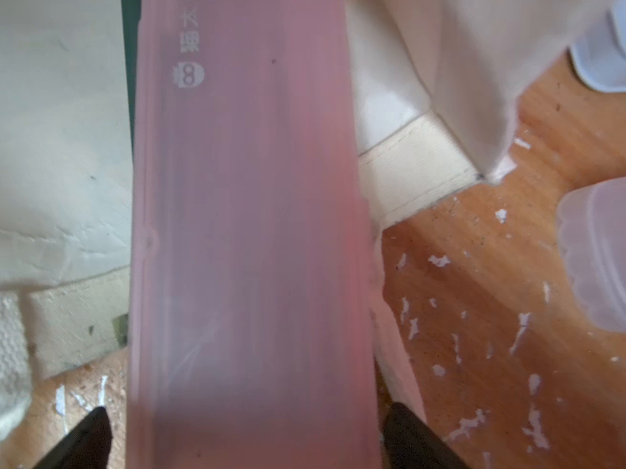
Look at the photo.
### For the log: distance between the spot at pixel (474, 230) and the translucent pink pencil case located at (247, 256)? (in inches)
About 5.6 inches.

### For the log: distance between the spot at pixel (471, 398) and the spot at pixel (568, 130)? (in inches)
About 6.1 inches.

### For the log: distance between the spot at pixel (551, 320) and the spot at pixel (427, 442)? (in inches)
About 5.7 inches.

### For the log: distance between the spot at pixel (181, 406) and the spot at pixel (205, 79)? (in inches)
About 3.7 inches.

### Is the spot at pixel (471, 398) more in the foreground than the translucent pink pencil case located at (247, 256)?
No.

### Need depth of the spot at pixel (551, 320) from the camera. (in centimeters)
About 19.6 centimeters.

